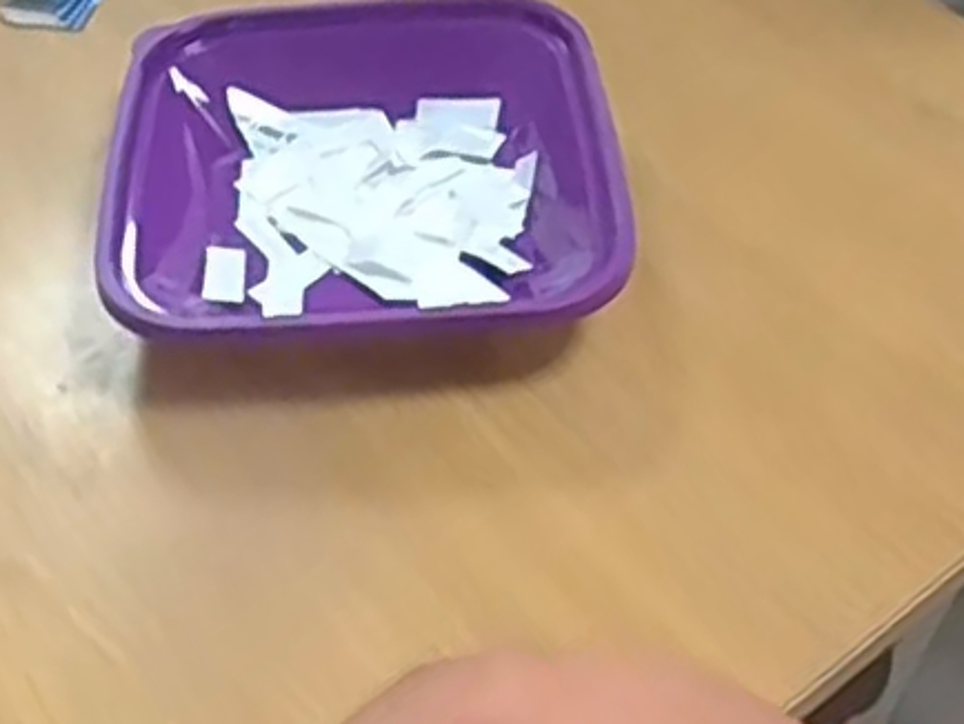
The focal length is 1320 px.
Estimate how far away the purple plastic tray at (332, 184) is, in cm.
49.4
